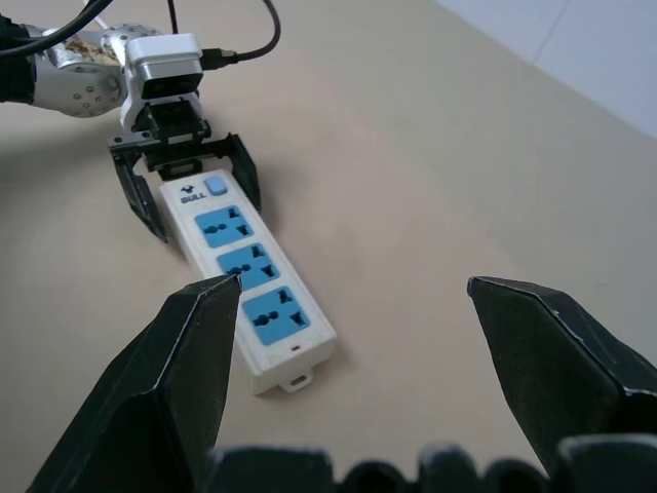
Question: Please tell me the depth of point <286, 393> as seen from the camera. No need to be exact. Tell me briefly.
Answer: About 25 centimeters.

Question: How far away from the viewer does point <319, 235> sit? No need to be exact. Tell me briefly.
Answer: 34 centimeters or so.

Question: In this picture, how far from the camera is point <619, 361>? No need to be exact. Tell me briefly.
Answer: It's roughly 6 centimeters from the lens.

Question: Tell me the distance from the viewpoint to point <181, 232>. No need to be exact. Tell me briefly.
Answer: 28 centimeters.

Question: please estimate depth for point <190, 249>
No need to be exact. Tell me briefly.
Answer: Around 27 centimeters.

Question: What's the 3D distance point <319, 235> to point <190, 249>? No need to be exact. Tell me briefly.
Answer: 11 centimeters

